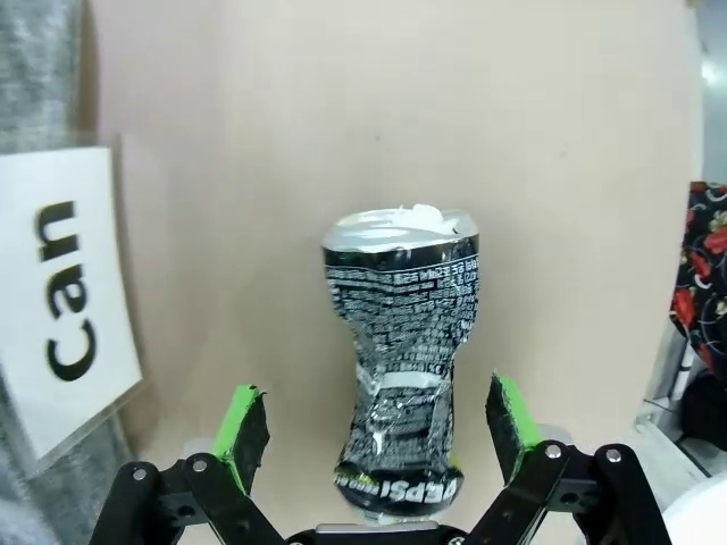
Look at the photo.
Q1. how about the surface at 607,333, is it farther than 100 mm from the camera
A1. Yes.

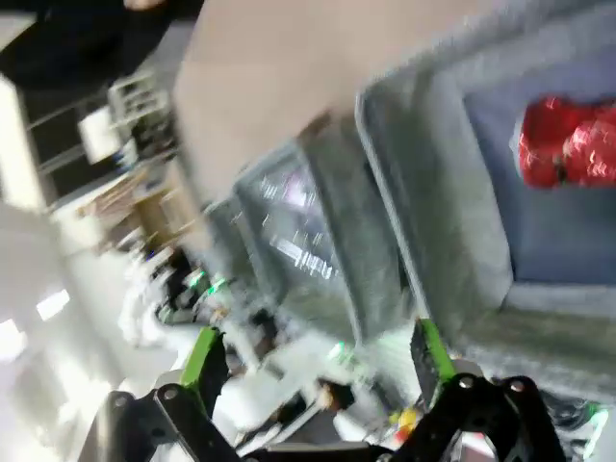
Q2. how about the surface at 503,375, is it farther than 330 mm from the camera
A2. No.

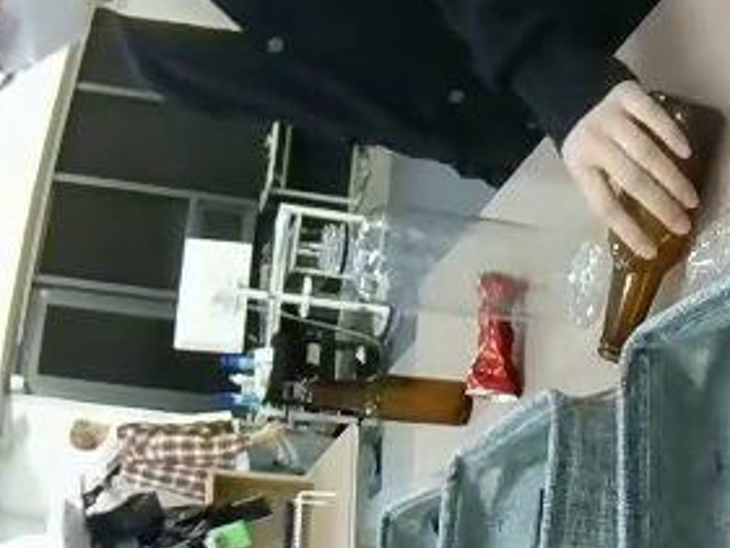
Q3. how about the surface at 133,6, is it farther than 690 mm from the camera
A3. Yes.

